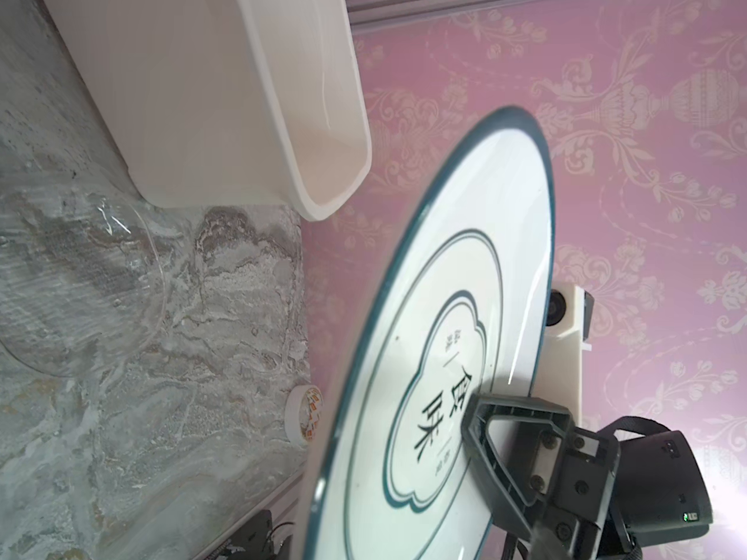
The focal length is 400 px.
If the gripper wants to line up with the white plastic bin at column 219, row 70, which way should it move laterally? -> left
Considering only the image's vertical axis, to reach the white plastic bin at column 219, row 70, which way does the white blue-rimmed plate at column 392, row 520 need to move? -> up
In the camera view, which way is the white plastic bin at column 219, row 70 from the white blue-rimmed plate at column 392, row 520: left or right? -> left
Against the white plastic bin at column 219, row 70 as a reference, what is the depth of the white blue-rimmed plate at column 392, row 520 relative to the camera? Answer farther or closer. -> closer
